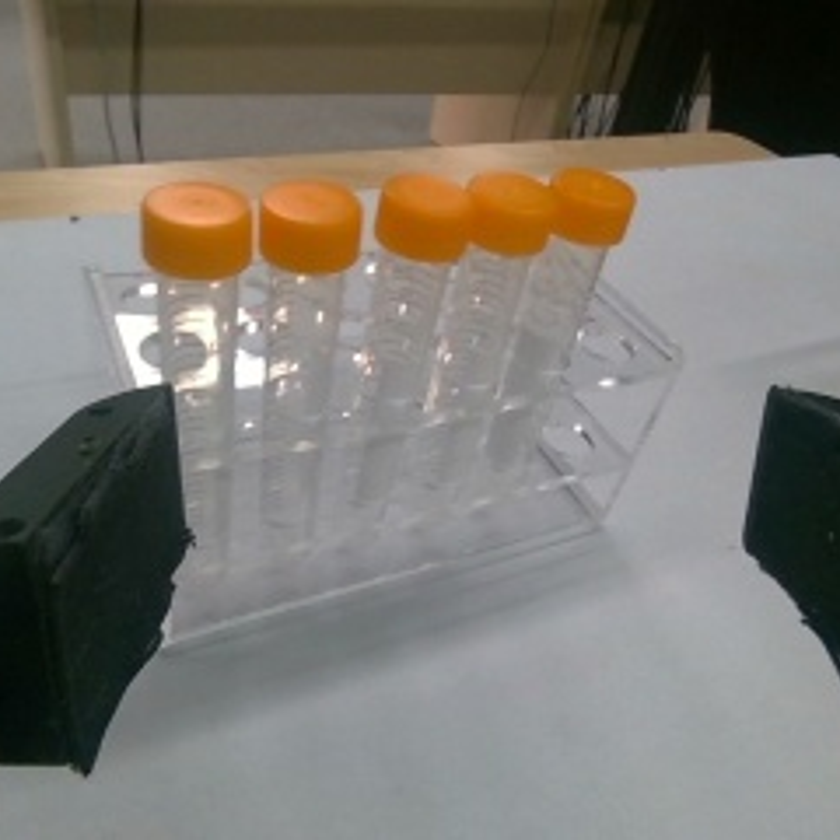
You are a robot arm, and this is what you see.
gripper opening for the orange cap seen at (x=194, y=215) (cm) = 2.0
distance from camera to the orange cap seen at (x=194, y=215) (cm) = 13.9
